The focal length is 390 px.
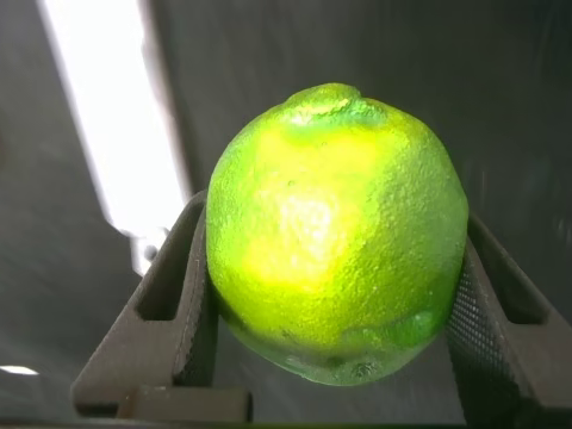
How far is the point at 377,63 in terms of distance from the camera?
0.150m

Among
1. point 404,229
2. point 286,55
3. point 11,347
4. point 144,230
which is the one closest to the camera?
point 404,229

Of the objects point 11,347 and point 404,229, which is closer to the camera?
point 404,229

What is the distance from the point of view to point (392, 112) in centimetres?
9.2

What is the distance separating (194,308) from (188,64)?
4.26 inches

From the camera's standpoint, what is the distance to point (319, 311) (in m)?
0.081

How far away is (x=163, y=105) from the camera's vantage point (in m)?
0.159

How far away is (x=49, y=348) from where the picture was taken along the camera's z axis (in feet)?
0.703

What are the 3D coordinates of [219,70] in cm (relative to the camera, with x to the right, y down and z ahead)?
(-2.7, -5.8, 15.7)

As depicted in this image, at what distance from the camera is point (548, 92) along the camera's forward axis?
14.6 cm

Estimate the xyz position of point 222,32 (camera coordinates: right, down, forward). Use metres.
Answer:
(-0.025, -0.071, 0.152)

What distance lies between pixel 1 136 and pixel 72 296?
83mm

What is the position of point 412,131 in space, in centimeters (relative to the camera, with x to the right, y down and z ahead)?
(2.9, -1.9, 8.9)

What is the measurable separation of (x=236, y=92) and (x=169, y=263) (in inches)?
3.33

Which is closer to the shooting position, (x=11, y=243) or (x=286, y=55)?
(x=286, y=55)

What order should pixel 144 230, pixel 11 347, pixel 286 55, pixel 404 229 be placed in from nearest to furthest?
pixel 404 229 → pixel 286 55 → pixel 144 230 → pixel 11 347

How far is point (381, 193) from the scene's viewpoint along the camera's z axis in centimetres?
7.9

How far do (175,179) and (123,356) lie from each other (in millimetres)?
97

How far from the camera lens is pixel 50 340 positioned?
0.212 metres

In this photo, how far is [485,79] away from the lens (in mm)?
147

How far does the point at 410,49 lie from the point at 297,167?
0.094m

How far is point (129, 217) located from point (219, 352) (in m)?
0.085

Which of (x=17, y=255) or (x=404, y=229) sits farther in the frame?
(x=17, y=255)
